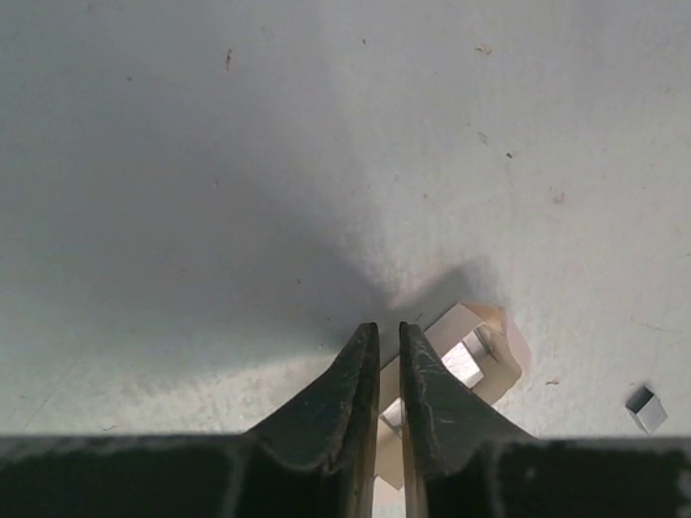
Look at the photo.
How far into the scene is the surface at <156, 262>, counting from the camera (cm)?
11.8
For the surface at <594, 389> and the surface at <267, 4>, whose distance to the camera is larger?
surface at <594, 389>
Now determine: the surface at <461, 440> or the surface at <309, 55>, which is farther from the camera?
surface at <309, 55>
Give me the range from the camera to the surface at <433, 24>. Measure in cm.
12.0
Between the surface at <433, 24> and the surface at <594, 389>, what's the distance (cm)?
16.3
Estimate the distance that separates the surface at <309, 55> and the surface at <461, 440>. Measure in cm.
7.9
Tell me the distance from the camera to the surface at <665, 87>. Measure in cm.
15.8
